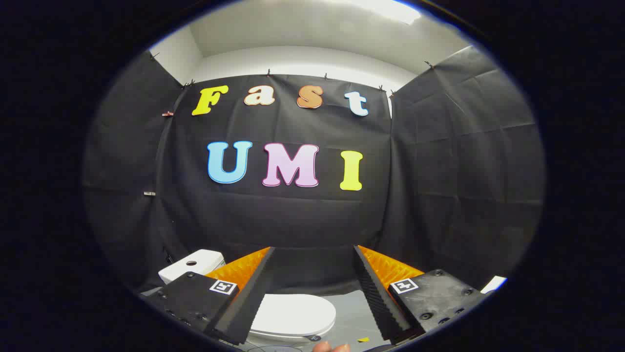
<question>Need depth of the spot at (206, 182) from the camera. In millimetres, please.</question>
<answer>864mm.</answer>
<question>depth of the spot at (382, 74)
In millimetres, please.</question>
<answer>1277mm.</answer>
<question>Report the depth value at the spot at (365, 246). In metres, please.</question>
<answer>1.057m.</answer>
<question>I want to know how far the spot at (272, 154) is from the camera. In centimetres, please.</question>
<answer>97.1cm.</answer>
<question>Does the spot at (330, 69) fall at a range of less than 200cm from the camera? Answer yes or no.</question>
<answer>Yes.</answer>
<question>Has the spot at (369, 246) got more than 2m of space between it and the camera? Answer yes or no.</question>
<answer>No.</answer>
